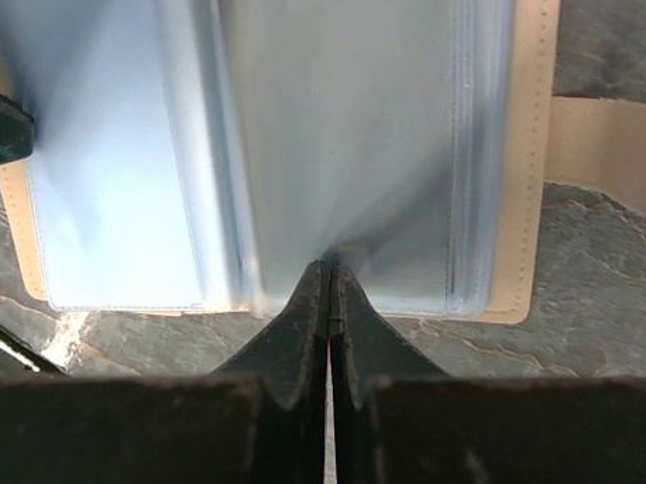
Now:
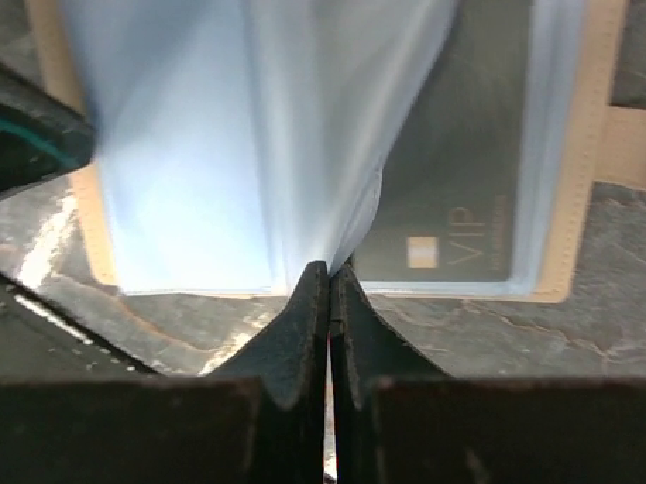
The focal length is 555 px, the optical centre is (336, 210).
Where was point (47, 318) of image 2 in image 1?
out of view
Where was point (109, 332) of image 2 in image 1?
[55, 357]
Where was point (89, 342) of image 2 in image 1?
[37, 369]
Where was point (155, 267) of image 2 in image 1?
[92, 286]
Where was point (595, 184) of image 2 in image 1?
[550, 185]
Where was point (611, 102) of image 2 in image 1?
[556, 91]
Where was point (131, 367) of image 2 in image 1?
hidden
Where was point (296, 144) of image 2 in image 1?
[219, 149]
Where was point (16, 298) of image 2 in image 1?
out of view
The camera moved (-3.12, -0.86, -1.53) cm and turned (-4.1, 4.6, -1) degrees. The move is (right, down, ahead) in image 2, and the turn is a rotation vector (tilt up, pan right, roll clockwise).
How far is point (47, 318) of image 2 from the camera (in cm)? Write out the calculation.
In image 1: out of view, so can't triangulate
Depth by eye ≈ 20.5 cm
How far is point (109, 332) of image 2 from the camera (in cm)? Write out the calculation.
In image 1: (55, 357)
Lens distortion: small
With the camera's turn undone = (55, 357) rotated by (4.1, -4.6, 1) degrees = (-1, 315)
Parallax in x = -1 - 109 = -110 px
Pixels from centre = -1 - 336 = -337 px
Depth = (focal length × move right - pixels from centre × move ahead) / parallax = (555 × (-3.12) - (-337) × (-1.53)) / (-110) = (-1731.6 - 515.61) / (-110) = -2247.21 / (-110) = 20.4 cm
